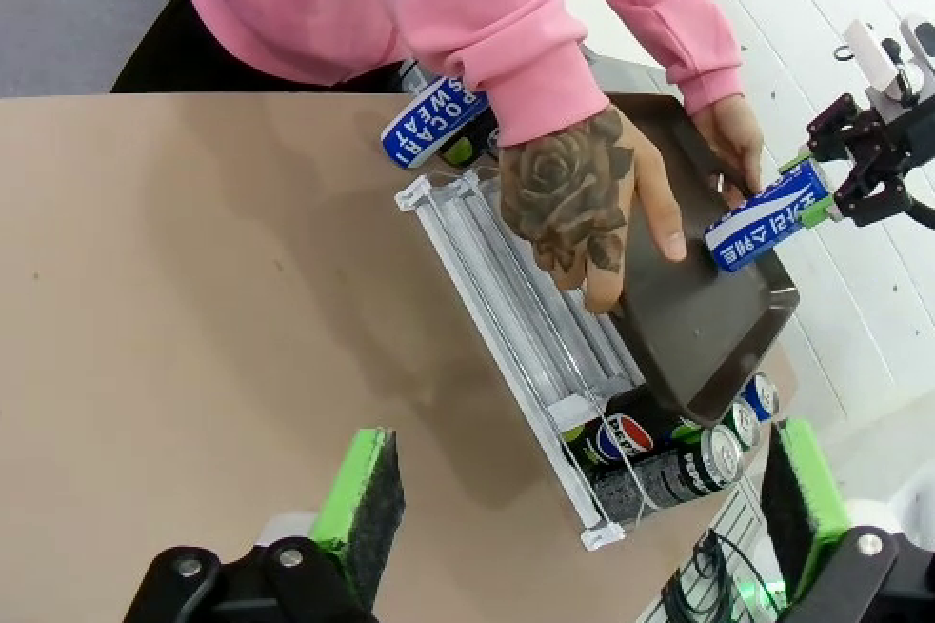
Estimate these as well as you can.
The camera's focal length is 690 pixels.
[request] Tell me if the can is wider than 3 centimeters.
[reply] Yes.
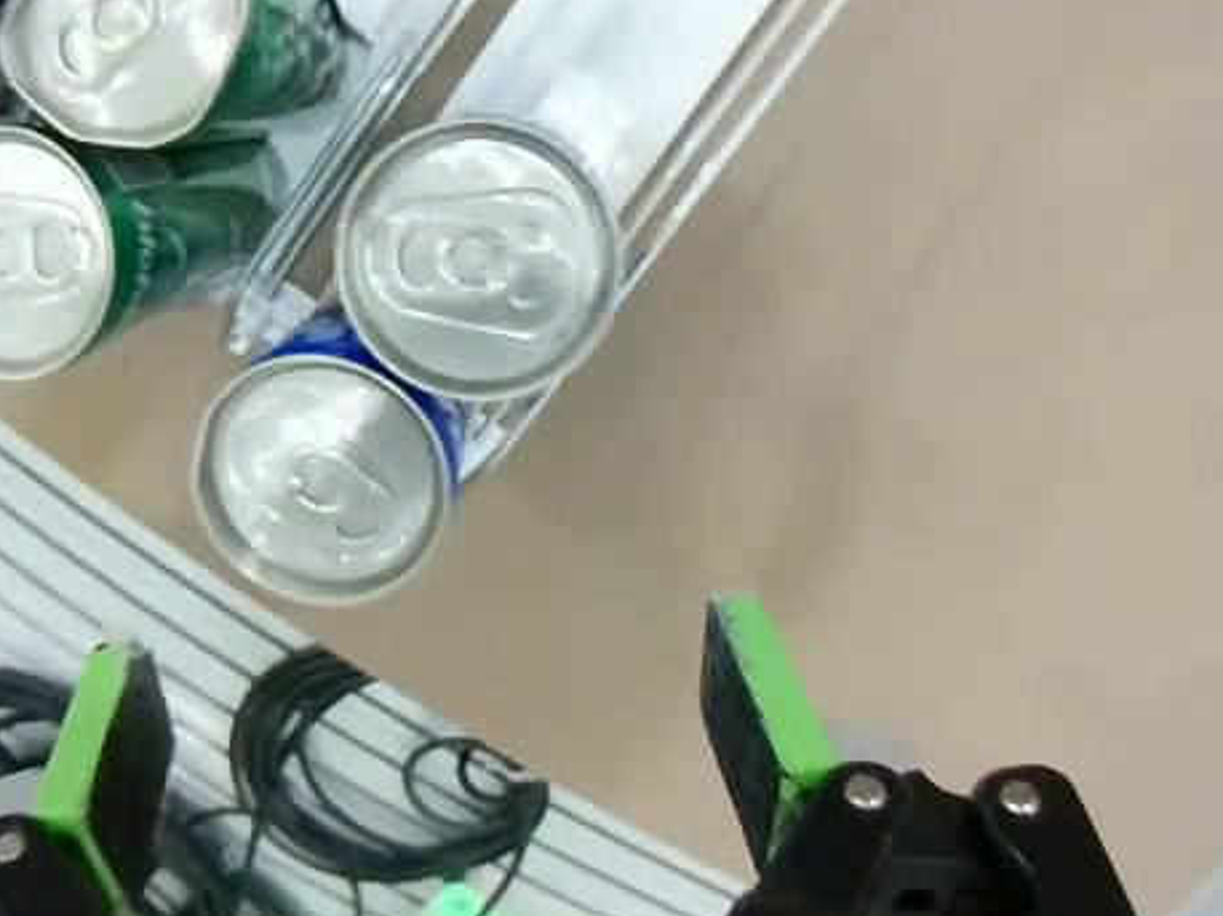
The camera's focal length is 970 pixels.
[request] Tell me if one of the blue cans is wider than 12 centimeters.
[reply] No.
